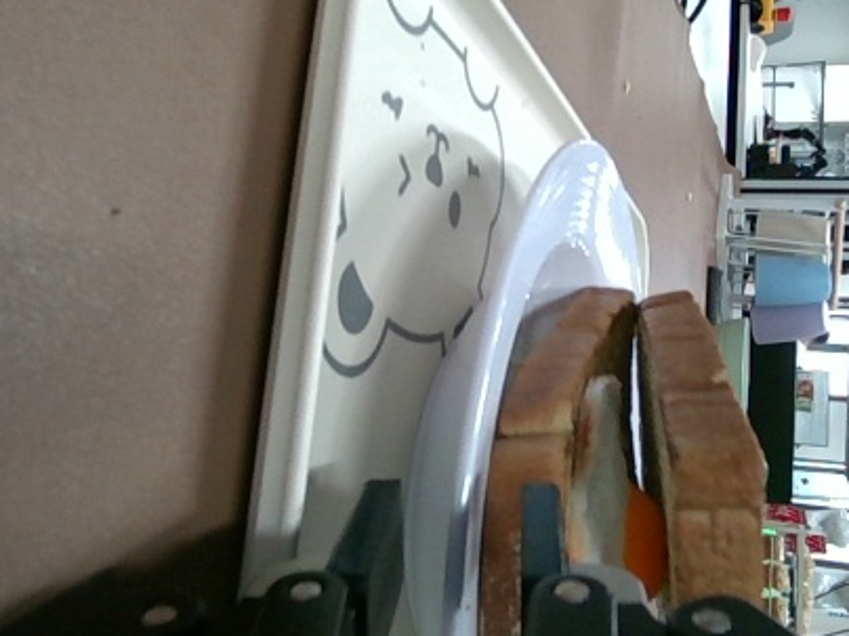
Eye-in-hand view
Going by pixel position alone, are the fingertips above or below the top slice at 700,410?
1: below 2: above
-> 1: below
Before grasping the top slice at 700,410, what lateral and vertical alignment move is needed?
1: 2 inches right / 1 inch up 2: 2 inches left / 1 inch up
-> 1: 2 inches right / 1 inch up
